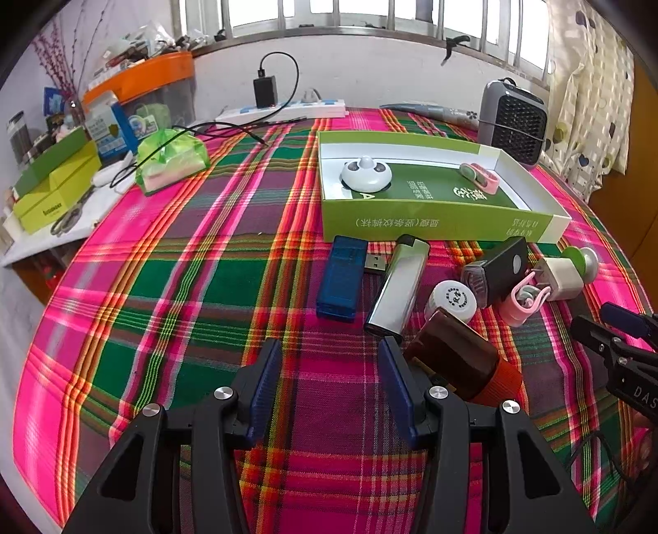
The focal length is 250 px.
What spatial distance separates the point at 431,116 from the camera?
16.81 inches

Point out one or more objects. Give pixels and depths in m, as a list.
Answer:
- pink clip [479,177]: 0.225 m
- power strip [284,111]: 0.388 m
- white jar [452,298]: 0.122 m
- white round gadget [366,175]: 0.207 m
- green cardboard box [436,224]: 0.162 m
- silver lighter [401,286]: 0.140 m

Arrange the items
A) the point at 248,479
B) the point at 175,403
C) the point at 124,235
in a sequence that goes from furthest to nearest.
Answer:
the point at 124,235 > the point at 175,403 > the point at 248,479

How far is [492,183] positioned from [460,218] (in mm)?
115

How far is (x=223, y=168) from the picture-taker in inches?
10.59

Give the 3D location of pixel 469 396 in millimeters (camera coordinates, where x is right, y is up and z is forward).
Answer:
(57, -48, 84)

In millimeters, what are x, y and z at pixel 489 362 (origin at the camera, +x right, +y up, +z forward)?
(67, -35, 86)

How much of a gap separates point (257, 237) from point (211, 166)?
177 millimetres

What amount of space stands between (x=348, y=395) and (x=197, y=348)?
3.38 inches

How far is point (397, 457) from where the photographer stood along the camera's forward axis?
8.9cm

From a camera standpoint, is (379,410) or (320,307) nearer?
(379,410)

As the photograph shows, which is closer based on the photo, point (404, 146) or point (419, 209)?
point (419, 209)

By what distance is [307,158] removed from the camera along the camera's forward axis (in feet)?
0.876

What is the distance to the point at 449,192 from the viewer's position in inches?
8.65

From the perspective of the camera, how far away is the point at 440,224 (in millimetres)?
163

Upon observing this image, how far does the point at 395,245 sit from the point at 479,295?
0.065 metres

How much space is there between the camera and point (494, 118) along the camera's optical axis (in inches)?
9.48

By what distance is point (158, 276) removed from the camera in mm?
162
